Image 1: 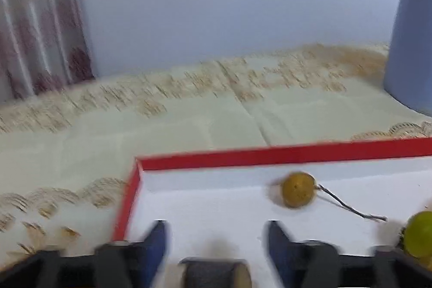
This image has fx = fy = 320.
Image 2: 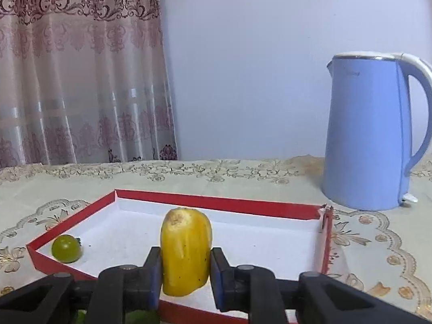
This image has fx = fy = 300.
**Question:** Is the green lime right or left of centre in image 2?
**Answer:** left

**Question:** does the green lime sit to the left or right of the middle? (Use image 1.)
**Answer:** right

